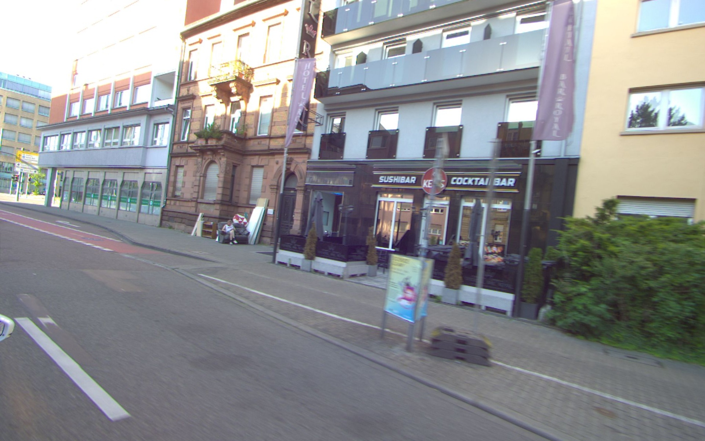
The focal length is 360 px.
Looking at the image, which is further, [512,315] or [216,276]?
[216,276]

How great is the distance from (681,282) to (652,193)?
5.04 m

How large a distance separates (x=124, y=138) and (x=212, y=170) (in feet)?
43.7

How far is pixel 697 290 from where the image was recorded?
6.43m

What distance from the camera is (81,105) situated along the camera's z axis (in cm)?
3469

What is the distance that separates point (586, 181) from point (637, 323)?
5.68 m

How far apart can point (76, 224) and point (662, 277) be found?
1071 inches

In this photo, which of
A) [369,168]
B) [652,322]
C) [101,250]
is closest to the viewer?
[652,322]

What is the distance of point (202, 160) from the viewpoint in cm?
2104

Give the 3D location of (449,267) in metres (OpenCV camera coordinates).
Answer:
(2.38, 0.90, 9.04)

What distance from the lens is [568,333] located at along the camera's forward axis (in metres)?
7.32

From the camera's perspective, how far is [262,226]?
19.0 meters

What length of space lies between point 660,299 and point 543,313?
6.52 ft

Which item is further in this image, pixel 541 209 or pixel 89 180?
pixel 89 180

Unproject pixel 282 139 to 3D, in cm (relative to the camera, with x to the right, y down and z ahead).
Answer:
(-376, -456, 1899)

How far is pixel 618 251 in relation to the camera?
7.31m

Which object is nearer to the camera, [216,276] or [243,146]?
[216,276]

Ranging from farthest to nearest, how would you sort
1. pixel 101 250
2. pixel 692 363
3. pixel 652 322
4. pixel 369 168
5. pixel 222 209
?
pixel 222 209 → pixel 369 168 → pixel 101 250 → pixel 652 322 → pixel 692 363

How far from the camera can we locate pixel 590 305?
23.3 ft

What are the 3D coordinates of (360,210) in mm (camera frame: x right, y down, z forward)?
(250, -826, 15726)

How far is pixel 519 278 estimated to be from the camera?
818 cm

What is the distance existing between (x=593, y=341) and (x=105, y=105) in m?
38.6

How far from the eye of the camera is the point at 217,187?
20050mm
